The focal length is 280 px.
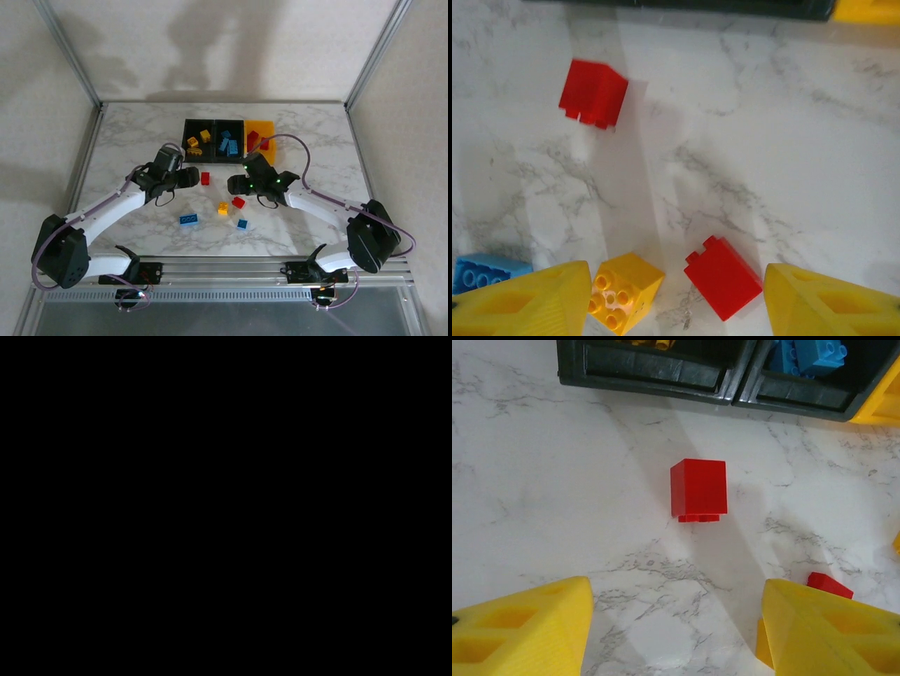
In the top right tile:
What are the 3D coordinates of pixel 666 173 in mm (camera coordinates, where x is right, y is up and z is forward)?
(-6, -2, 201)

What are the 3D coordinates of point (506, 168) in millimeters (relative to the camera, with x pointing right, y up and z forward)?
(-157, 2, 254)

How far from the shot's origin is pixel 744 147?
18.4 centimetres

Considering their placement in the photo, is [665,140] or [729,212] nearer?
[729,212]

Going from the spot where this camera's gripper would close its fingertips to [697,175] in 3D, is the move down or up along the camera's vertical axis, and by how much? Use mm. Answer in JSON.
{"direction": "up", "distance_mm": 32}

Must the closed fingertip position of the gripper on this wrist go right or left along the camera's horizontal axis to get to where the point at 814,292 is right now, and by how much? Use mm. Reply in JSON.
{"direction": "right", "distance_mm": 34}

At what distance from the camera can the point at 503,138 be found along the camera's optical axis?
259mm

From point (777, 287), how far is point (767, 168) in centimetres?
10.7

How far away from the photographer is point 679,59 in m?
0.21

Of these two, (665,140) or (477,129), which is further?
(477,129)

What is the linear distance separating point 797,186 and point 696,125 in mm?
78

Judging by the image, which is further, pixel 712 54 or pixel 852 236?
pixel 712 54

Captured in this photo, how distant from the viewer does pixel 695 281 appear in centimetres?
17.1

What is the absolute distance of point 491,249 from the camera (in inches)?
9.82

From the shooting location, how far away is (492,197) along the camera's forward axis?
0.840 ft

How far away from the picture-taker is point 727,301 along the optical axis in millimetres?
163

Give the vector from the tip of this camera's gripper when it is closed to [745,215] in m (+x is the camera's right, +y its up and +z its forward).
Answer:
(0.045, 0.006, 0.087)

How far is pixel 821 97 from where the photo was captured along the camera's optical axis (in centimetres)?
17.2

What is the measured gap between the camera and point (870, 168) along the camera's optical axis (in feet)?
0.52

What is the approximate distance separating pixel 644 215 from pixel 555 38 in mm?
183

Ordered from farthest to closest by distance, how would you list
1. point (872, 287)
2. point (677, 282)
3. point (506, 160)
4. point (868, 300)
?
point (506, 160)
point (677, 282)
point (872, 287)
point (868, 300)

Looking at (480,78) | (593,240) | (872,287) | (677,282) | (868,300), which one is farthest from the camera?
(480,78)

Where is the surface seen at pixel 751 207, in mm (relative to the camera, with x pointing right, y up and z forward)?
(49, -24, 179)

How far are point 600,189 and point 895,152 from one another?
0.20 m

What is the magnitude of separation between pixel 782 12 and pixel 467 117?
0.989 ft

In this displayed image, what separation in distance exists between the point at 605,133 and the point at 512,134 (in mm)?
102

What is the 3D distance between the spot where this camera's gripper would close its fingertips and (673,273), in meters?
0.10
